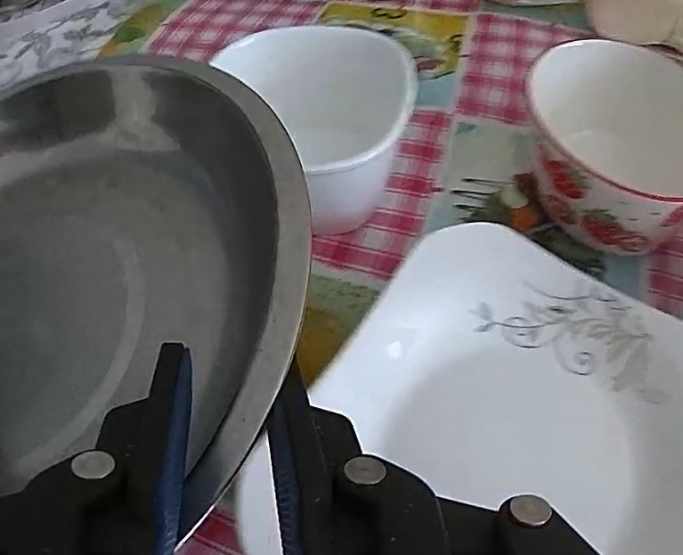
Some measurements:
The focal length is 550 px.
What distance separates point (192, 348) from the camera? Around 145 mm
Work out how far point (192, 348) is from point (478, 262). Around 136 mm
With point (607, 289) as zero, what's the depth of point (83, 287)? Around -60 mm
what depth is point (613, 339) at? Around 219 mm
